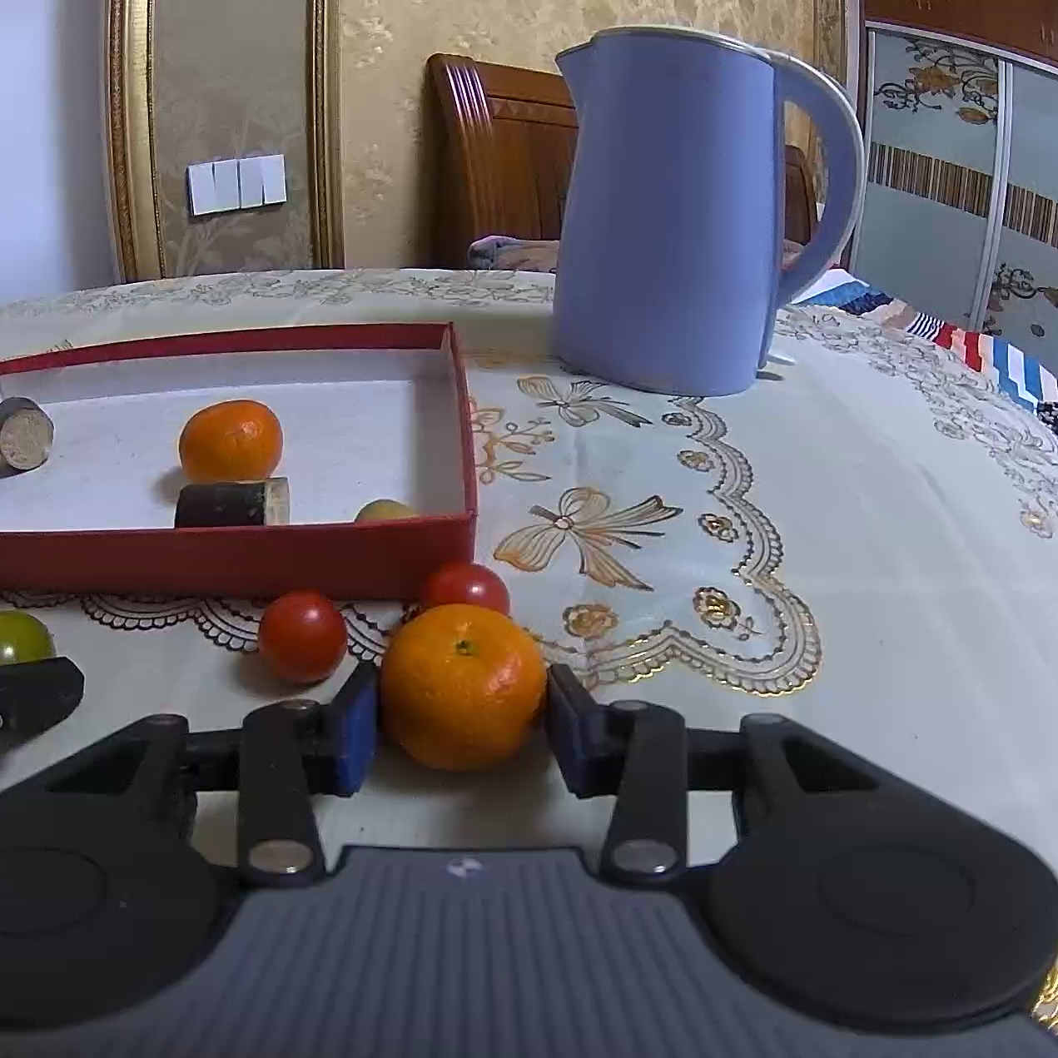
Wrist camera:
With respect to the image's vertical axis, is the orange seen at <464, 698> displaced down or up from the embroidered cream cloth seen at <813, 498>?
Down

Given a maximum jaw aperture of 0.05 meters, is the orange seen at <464, 698> narrow enough to be grasped between the jaws? Write 1 for yes and 0 for no.
1

Moving the orange seen at <464, 698> toward the embroidered cream cloth seen at <813, 498>: is that a move to the left or to the right in this view?
Right

Imagine sliding the orange seen at <464, 698> to where the red box seen at <147, 553> is: how far left/right, up/down and forward/back does it go, by the camera's axes? Answer in meters.
0.103 meters left, then 0.027 meters up, then 0.060 meters forward

Tell me: is the orange seen at <464, 698> closer to or farther from the camera than the embroidered cream cloth seen at <813, 498>?
Closer

